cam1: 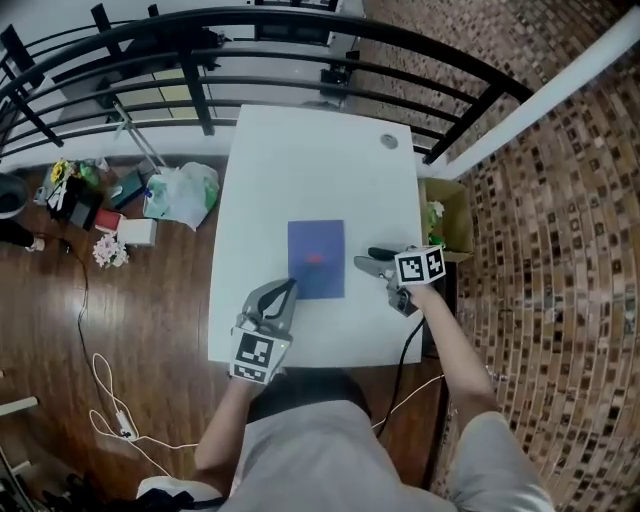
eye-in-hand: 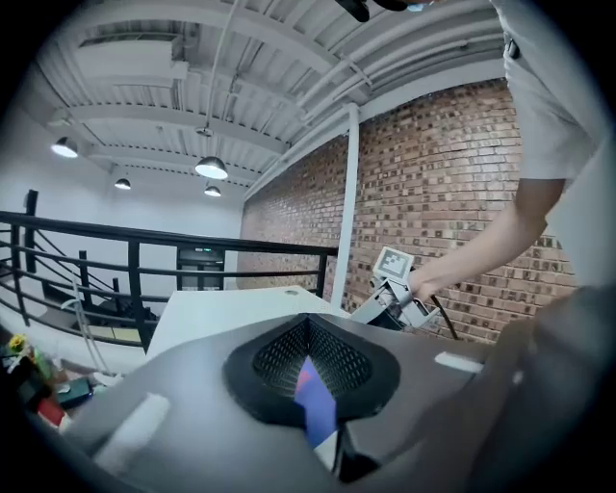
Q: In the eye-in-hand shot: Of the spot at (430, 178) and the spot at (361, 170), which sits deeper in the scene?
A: spot at (361, 170)
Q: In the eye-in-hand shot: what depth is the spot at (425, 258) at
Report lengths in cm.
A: 79
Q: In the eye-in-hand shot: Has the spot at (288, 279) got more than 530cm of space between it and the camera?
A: no
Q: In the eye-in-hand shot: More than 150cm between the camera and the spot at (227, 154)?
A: yes
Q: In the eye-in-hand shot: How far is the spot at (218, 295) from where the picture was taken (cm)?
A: 52
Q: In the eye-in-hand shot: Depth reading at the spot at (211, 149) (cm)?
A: 285
